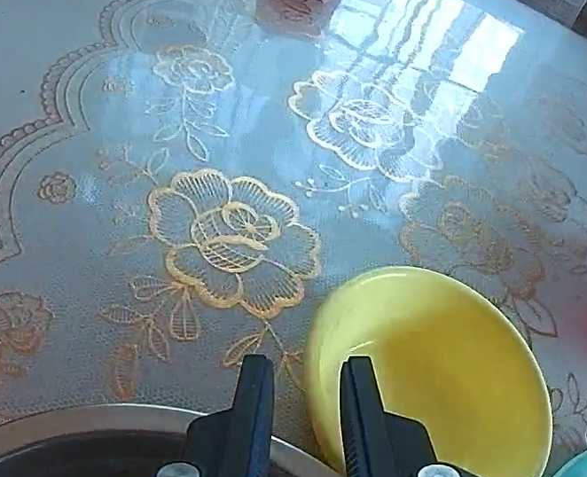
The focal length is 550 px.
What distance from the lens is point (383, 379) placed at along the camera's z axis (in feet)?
0.793

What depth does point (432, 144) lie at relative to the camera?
1.282ft

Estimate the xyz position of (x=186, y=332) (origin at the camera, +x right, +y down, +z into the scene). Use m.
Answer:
(-0.047, 0.041, 0.233)

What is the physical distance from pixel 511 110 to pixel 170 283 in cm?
37.9

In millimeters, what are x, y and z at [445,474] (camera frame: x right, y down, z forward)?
(24, 38, 78)

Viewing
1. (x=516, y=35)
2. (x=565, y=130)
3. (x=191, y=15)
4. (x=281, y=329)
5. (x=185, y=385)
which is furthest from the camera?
(x=516, y=35)

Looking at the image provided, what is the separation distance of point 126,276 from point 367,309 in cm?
10.9

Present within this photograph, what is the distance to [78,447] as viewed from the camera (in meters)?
0.141

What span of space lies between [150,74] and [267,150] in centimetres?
9.5

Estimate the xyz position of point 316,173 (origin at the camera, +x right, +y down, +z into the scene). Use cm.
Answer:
(1.4, -3.9, 32.7)

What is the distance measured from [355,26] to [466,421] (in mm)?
370

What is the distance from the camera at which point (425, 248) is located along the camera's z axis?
31.7 cm

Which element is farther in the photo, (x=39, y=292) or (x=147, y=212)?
(x=147, y=212)

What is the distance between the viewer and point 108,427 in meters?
0.146

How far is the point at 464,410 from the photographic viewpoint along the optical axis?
0.785 ft

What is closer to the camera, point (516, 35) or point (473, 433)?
point (473, 433)

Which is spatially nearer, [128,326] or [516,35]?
[128,326]

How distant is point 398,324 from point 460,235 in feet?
0.386

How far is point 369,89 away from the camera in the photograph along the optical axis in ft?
1.341

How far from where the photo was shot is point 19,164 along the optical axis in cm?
25.7

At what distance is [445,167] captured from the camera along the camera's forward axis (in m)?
0.378

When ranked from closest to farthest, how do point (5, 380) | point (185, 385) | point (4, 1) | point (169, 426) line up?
1. point (169, 426)
2. point (5, 380)
3. point (185, 385)
4. point (4, 1)

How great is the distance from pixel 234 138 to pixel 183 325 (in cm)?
13.2
